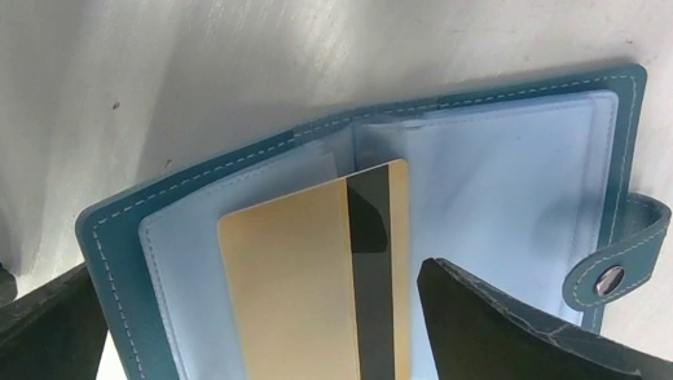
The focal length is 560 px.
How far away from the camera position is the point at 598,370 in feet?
0.261

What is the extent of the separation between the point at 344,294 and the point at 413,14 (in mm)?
73

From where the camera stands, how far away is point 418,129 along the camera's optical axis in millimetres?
149

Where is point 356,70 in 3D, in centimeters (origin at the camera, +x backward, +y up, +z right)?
(-14.7, 3.1, 0.5)

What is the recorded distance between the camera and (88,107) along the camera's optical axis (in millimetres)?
136

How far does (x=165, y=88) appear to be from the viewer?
0.453ft

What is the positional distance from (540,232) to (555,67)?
0.151ft

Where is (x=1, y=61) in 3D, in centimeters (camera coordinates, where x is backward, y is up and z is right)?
(-12.6, 3.1, -8.1)

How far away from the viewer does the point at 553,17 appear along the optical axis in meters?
0.151

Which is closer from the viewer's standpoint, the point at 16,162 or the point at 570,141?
the point at 16,162

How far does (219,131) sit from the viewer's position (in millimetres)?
146

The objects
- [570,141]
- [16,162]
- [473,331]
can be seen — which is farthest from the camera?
[570,141]

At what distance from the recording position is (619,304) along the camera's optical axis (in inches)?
8.06

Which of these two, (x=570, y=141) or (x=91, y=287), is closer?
(x=91, y=287)

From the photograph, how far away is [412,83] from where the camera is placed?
15.1cm

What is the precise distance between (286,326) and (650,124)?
0.120 m

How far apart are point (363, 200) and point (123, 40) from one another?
0.231 feet

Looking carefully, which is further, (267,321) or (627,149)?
(627,149)

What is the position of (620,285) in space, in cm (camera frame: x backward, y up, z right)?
(-16.7, -2.7, 7.9)

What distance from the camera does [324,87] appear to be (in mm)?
147

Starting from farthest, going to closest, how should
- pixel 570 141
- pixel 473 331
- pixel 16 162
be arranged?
pixel 570 141 > pixel 16 162 > pixel 473 331

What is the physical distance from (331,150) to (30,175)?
0.080m

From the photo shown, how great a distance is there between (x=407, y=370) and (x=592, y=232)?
0.223 feet
